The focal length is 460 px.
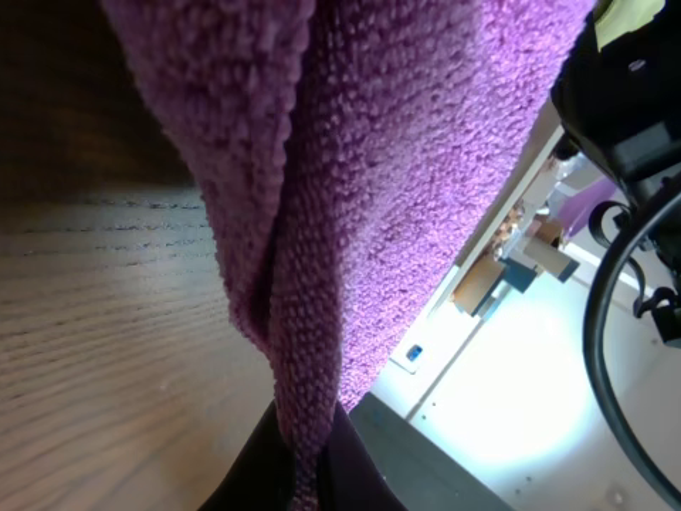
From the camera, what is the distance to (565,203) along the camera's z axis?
5.293 feet

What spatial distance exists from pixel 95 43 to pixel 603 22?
0.439 meters

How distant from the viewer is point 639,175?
17.2cm

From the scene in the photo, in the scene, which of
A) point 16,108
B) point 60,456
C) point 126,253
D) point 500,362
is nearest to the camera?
point 16,108

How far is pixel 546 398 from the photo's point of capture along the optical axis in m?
3.031

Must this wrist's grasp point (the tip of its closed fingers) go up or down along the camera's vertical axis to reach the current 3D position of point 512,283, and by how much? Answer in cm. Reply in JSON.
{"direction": "down", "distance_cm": 5.9}

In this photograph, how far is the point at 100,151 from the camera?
0.233 ft

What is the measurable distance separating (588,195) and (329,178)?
1.690m

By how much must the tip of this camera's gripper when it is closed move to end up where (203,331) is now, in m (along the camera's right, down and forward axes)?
(-0.035, -0.009, 0.052)

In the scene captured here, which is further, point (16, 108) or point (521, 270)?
point (521, 270)

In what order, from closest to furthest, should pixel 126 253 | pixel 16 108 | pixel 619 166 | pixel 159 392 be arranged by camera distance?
pixel 16 108 < pixel 126 253 < pixel 159 392 < pixel 619 166

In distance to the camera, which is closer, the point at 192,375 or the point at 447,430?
the point at 192,375

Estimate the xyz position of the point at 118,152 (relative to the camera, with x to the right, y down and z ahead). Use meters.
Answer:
(-0.037, -0.017, 0.074)

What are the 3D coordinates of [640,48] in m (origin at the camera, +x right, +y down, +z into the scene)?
(0.108, -0.075, 0.175)

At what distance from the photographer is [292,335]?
0.224 ft

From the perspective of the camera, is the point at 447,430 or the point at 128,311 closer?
the point at 128,311

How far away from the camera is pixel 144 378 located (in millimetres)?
131

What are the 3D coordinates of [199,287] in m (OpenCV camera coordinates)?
(-0.040, 0.009, 0.127)

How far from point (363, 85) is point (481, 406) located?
11.061 feet

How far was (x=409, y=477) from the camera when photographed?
8.701ft

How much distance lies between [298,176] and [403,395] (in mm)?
3425

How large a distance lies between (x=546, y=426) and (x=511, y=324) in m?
0.666

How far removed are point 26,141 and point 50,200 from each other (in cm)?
1.2

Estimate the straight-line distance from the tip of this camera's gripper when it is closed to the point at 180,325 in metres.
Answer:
0.054

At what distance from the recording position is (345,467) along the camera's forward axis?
0.211 ft

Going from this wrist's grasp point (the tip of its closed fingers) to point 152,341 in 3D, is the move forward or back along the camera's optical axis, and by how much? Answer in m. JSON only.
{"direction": "forward", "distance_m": 0.027}

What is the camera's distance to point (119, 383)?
12.1 cm
